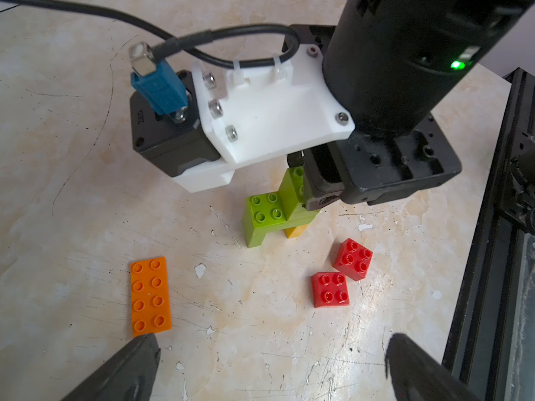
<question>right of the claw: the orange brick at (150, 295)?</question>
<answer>No</answer>
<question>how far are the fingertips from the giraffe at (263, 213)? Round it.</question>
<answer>14cm</answer>
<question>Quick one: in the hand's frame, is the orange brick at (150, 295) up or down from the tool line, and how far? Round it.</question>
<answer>Down 8cm</answer>
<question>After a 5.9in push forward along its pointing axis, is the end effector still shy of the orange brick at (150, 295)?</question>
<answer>No</answer>
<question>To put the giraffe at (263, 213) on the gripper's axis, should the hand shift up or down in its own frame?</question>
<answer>Down</answer>
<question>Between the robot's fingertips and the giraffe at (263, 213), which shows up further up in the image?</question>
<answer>The giraffe at (263, 213)</answer>
